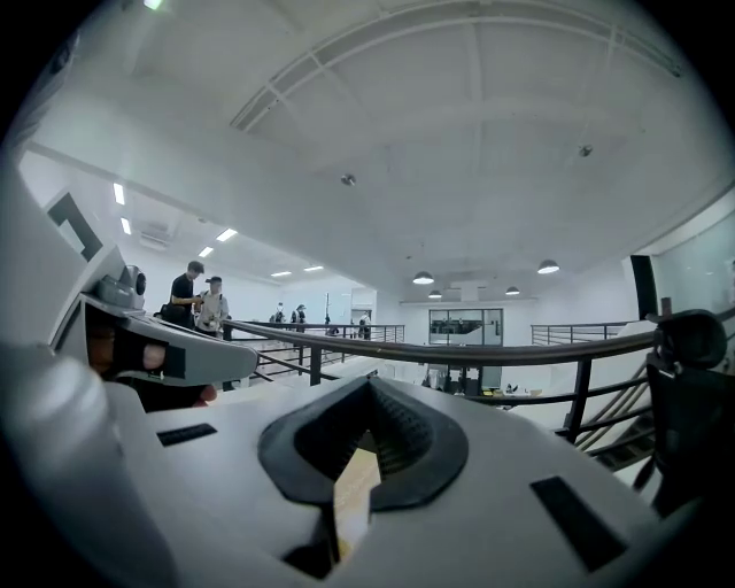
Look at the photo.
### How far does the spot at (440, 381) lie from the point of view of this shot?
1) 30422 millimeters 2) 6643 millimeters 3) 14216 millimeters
2)

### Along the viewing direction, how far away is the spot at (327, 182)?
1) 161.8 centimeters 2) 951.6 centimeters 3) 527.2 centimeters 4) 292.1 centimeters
4)

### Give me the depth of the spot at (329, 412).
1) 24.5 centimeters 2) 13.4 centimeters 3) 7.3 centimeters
3)

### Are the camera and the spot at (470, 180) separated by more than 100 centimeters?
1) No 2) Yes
2)

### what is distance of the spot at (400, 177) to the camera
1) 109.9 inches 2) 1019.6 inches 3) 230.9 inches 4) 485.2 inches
1)

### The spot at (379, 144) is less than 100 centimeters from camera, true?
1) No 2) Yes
1)

